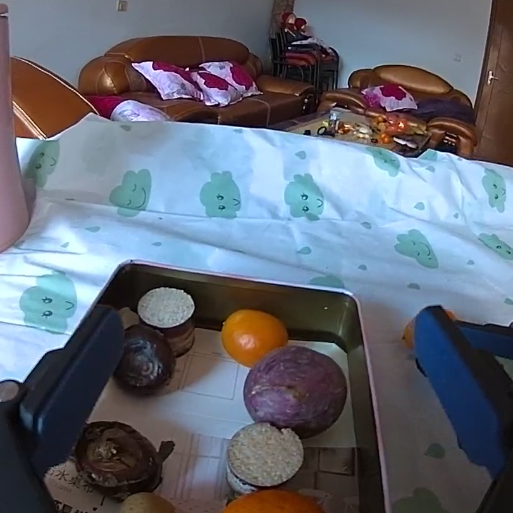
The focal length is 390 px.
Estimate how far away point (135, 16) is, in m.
2.667
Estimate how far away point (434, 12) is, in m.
3.665
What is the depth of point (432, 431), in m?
0.181
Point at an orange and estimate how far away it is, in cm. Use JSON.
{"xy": [251, 334], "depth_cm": 20.9}
